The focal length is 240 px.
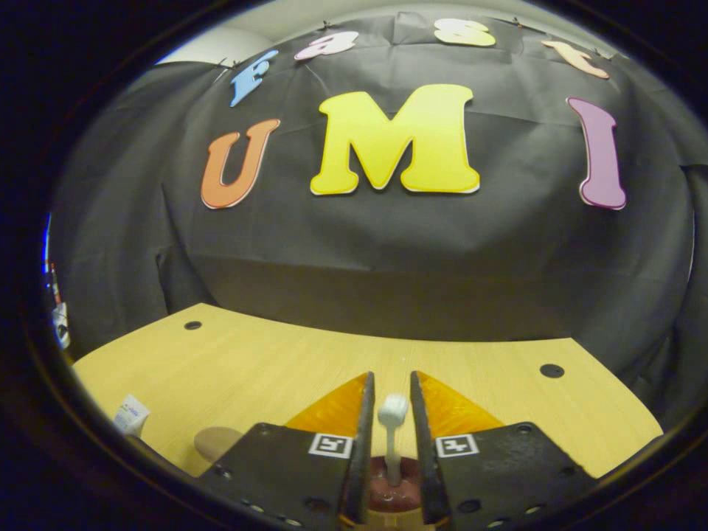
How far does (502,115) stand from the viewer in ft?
1.03

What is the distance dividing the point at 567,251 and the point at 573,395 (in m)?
0.31

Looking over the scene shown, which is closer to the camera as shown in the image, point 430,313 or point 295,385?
point 295,385

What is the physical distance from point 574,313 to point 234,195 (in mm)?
900

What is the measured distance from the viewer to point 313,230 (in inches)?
19.59

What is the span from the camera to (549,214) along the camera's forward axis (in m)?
0.32

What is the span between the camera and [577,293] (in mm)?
332

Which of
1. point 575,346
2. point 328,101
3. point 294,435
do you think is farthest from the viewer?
point 328,101

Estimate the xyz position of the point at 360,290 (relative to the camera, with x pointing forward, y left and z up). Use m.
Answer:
(0.488, -0.012, -0.059)

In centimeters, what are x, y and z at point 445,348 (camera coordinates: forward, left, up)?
(43.6, -18.2, -19.5)

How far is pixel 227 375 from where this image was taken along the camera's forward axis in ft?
1.11

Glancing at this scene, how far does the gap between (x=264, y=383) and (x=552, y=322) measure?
598 mm

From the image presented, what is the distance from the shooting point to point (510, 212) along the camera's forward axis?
351mm

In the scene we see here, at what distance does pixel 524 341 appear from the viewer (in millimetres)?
412

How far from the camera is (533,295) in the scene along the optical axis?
0.37 meters

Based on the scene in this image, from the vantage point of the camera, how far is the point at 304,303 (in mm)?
542

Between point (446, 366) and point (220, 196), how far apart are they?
0.72 m

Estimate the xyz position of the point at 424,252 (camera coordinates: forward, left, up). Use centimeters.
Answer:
(42.7, -12.9, 2.8)

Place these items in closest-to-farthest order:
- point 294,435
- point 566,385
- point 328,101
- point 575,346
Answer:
point 294,435, point 566,385, point 575,346, point 328,101

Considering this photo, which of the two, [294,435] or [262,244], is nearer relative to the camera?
[294,435]

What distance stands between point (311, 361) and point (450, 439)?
0.40m

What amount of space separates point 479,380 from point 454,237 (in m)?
0.29

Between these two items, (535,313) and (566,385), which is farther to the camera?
(535,313)
